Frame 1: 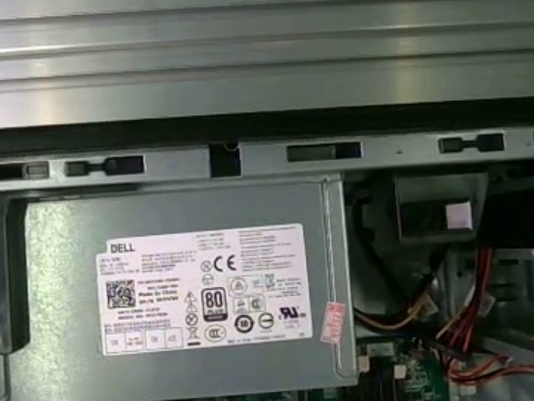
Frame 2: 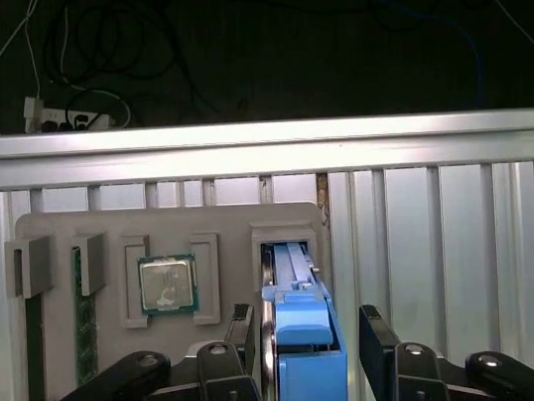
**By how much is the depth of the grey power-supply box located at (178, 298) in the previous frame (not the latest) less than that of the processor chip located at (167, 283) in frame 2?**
3.7 cm

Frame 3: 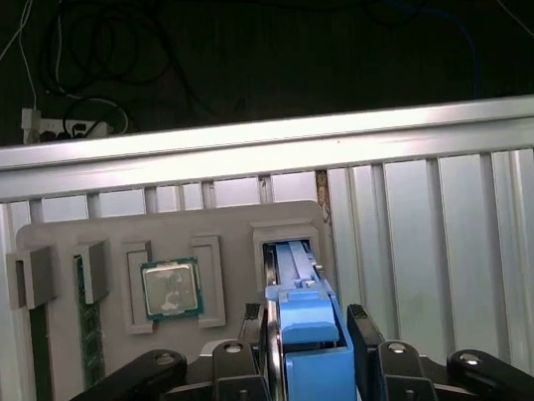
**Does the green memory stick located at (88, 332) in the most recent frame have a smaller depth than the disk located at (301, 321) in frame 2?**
no

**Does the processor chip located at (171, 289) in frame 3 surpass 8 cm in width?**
no

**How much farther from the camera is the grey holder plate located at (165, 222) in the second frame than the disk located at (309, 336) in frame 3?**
14.6 cm

